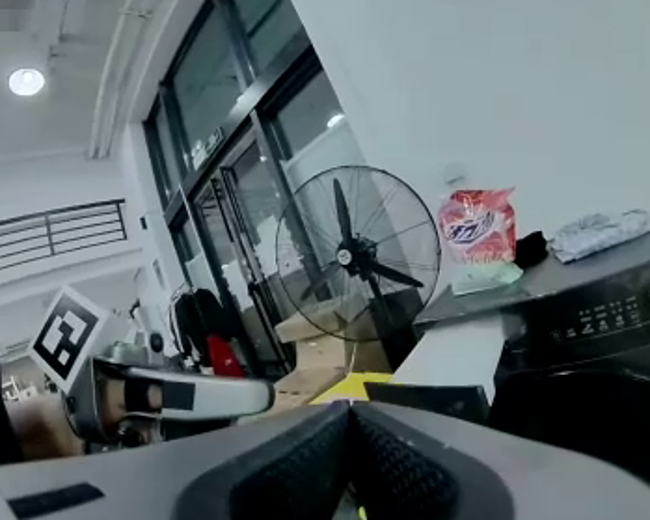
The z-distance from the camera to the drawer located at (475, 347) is 46.1 cm.
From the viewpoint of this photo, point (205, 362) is 314.8 cm away.
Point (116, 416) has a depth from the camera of 16.6 cm.
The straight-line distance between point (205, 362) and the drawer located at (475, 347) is 335.9 cm.
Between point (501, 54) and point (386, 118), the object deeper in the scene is point (386, 118).
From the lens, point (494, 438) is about 6.6 cm away.
